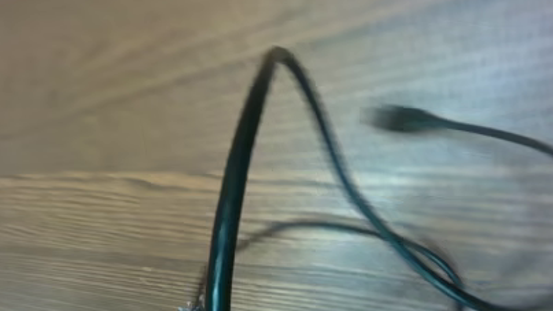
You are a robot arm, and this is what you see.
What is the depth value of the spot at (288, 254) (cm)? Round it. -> The camera is 33 cm from the spot at (288, 254).
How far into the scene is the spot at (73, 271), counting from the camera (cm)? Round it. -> The depth is 40 cm.
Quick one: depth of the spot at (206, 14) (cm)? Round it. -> 37 cm, roughly.
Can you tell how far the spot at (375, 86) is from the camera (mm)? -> I'd say 323 mm.
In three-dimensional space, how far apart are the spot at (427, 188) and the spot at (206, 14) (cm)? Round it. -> Somewhere around 22 cm.
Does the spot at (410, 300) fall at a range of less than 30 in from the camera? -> Yes
